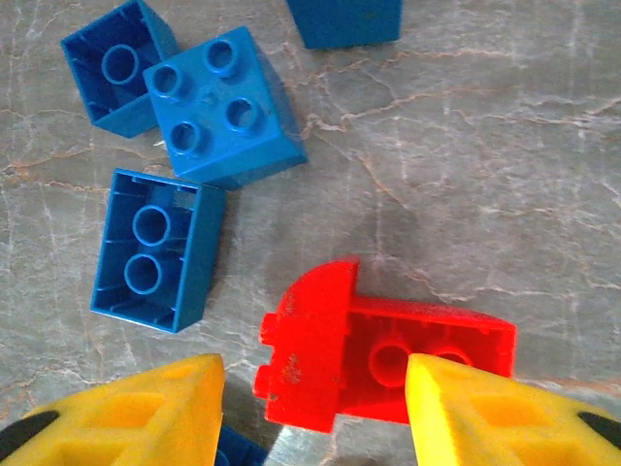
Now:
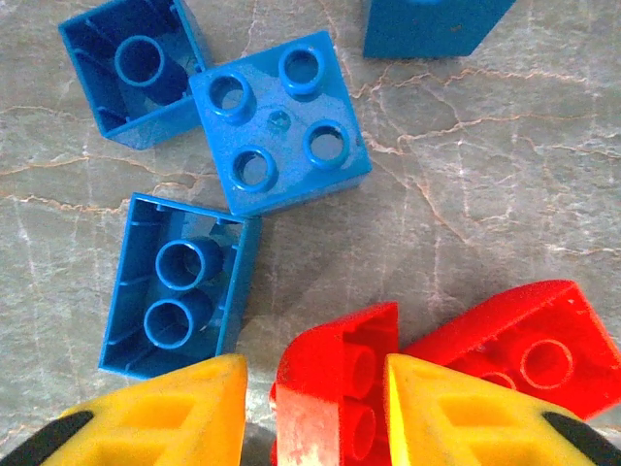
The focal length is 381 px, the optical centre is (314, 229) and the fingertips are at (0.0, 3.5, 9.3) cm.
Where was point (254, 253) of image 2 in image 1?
[216, 219]
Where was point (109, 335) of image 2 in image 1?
[98, 283]
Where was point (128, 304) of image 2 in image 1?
[115, 260]
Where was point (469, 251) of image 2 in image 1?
[408, 215]
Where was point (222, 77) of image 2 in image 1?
[163, 67]
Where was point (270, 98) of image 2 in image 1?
[201, 82]
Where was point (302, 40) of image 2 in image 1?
[225, 35]
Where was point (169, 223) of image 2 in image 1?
[151, 197]
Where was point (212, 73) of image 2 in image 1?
[158, 65]
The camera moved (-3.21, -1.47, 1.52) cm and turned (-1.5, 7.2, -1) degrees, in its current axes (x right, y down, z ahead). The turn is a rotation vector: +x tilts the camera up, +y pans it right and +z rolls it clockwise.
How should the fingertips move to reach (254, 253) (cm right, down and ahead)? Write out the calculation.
Same point in image 1: (216, 219)
Lens distortion: small
Corrected for the turn = (216, 219) rotated by (1.5, -7.2, 1) degrees = (163, 206)
Parallax in x = 163 − 254 = -91 px
Pixels from centre = 163 − 314 = -151 px
Depth = (focal length × move right − pixels from centre × move ahead) ÷ parallax = (381 × (-3.21) − (-151) × 1.52) ÷ (-91) = (-1223.01 − (-229.52)) ÷ (-91) = -993.49 ÷ (-91) = 10.9 cm
Right of the camera = (x − centre x) × depth ÷ focal length = (254 − 314) × 10.9 ÷ 381 = -1.7 cm
Down from the camera = (y − centre y) × depth ÷ focal length = (253 − 229) × 10.9 ÷ 381 = 0.7 cm
From the fingertips = (right, down, depth) − fingertips = (-1.7, 0.7, 10.9) − (0.0, 3.5, 9.3) = (-1.7, -2.8, 1.6) cm
Would the fingertips close on that exact spot? no
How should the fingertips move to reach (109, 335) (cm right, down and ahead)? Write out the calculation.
Same point in image 1: (98, 283)
Lens distortion: small
Corrected for the turn = (98, 283) rotated by (1.5, -7.2, 1) degrees = (29, 273)
Parallax in x = 29 − 109 = -80 px
Pixels from centre = 29 − 314 = -285 px
Depth = (focal length × move right − pixels from centre × move ahead) ÷ parallax = (381 × (-3.21) − (-285) × 1.52) ÷ (-80) = (-1223.01 − (-433.2)) ÷ (-80) = -789.81 ÷ (-80) = 9.9 cm
Right of the camera = (x − centre x) × depth ÷ focal length = (109 − 314) × 9.9 ÷ 381 = -5.3 cm
Down from the camera = (y − centre y) × depth ÷ focal length = (335 − 229) × 9.9 ÷ 381 = 2.8 cm
From the fingertips = (right, down, depth) − fingertips = (-5.3, 2.8, 9.9) − (0.0, 3.5, 9.3) = (-5.3, -0.7, 0.6) cm
Would the fingertips close on that exact spot? no
